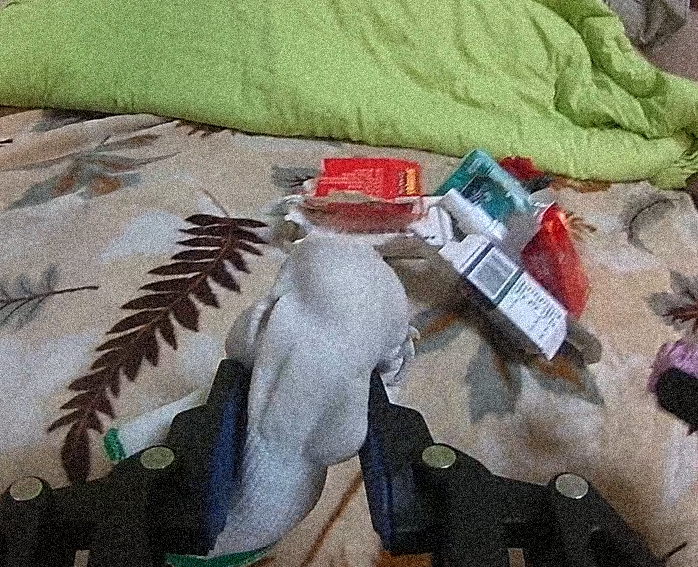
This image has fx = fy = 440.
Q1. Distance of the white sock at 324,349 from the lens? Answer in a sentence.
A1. The white sock at 324,349 sits 9.3 cm from the camera.

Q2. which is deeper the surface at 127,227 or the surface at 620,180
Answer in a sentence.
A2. In terms of distance to the camera, between the surface at 127,227 and the surface at 620,180 the larger belongs to the surface at 620,180.

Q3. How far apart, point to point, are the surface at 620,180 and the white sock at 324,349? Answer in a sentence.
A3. The Euclidean distance from the surface at 620,180 to the white sock at 324,349 measures 59.8 cm.

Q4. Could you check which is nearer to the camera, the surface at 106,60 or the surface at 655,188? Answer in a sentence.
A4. Between the surface at 655,188 and the surface at 106,60, the nearer to the camera turns out to be the surface at 106,60.

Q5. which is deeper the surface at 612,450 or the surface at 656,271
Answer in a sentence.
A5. Depth comparison of the surface at 612,450 and the surface at 656,271: the farther is the surface at 656,271.

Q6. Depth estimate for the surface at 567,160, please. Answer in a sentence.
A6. Seen from the camera, the surface at 567,160 lies at a depth of 49.0 cm.

